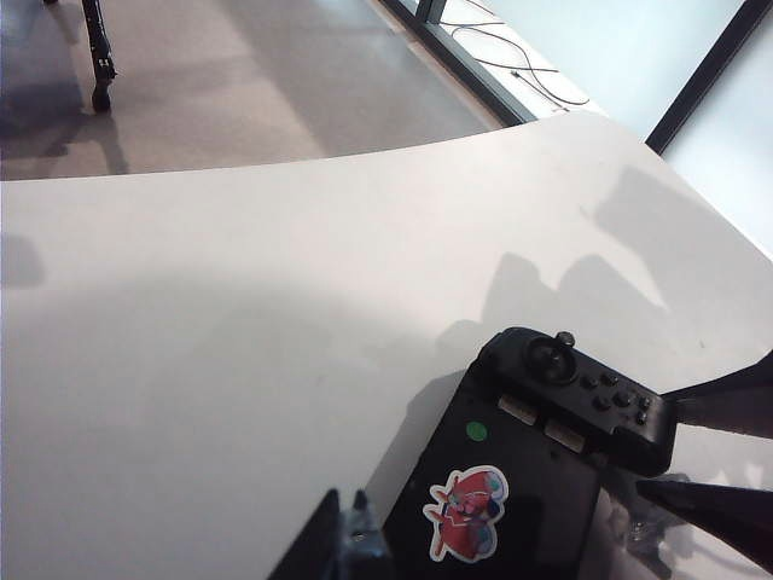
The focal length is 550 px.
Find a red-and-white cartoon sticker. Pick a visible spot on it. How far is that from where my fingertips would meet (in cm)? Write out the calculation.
Where the fingertips would meet: pixel (343, 511), depth ≈ 9.5 cm
Red-and-white cartoon sticker: pixel (468, 508), depth ≈ 24.1 cm
Forward = object depth − fingertip depth = 24.1 − 9.5 = 14.6 cm
Right of the fingertips ≈ 4.0 cm
Down from the fingertips ≈ 5.7 cm
Distance = √(forward² + right² + down²) = √(14.6² + 4.0² + 5.7²) = 16.2 cm
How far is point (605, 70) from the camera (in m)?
1.646
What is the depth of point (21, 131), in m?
1.381
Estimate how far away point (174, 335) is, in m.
0.286
